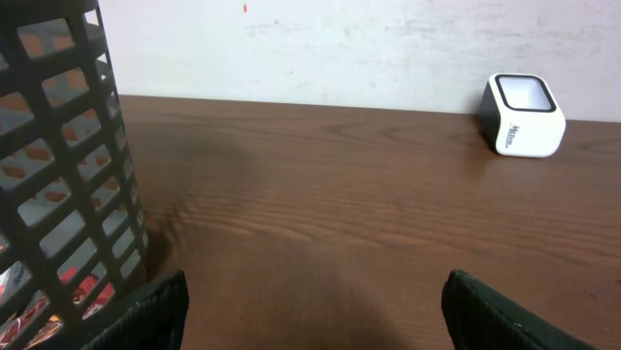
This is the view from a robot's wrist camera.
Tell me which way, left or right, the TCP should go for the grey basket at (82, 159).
Easy: left.
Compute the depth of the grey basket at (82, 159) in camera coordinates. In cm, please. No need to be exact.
I'd estimate 19 cm.
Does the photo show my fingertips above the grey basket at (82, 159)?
No.
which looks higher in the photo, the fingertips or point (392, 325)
In the photo, the fingertips appear higher than point (392, 325).
